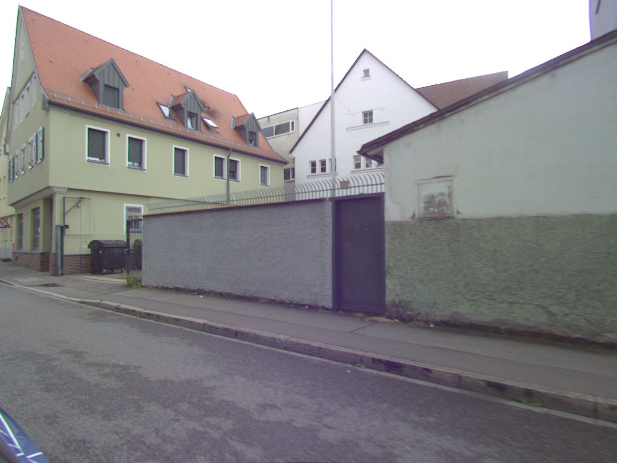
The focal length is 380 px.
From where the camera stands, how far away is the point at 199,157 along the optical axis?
21.6 m

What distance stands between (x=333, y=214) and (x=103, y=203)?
1417 cm

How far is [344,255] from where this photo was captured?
286 inches

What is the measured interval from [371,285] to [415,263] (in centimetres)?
100

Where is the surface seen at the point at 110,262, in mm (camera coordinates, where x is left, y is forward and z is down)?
(8504, 16511, 1300)

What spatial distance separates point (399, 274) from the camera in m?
6.41

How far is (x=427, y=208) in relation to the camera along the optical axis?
6154 mm

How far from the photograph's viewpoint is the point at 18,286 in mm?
13485

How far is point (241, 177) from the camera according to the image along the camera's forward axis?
952 inches

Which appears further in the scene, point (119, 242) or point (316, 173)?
point (316, 173)

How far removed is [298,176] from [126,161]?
14.2 meters

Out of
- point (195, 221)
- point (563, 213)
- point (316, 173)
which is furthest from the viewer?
point (316, 173)

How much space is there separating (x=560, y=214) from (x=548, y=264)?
66 cm

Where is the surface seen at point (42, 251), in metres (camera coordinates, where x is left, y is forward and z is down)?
(12.19, 17.66, 0.90)

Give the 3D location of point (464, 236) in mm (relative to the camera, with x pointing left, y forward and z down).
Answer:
(-2348, 5774, 76)

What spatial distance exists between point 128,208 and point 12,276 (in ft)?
17.9

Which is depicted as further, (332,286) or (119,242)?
(119,242)

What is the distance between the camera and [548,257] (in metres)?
5.08

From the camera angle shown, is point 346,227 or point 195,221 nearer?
point 346,227

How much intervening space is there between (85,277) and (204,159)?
8985 millimetres

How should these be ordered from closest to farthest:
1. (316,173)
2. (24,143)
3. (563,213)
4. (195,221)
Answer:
(563,213)
(195,221)
(24,143)
(316,173)

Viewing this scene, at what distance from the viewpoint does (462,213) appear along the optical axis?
5.83 meters

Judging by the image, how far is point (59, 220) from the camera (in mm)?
16104
